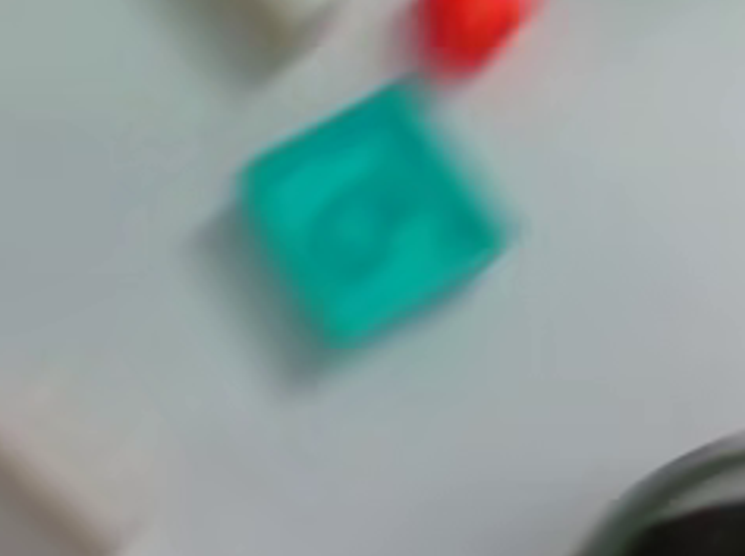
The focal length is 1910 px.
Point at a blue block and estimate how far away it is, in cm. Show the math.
Location: (372, 224)
Endpoints: (319, 126), (424, 305)
Size in the image = sqrt((424 - 319)^2 + (305 - 126)^2) = 208 px
True size: about 3.3 cm
Depth = focal length * true size / size in the image = 1910 * 3.3 / 208 = 30.3 cm
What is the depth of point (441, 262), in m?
0.30
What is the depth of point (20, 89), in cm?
32.5
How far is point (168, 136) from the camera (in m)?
0.32
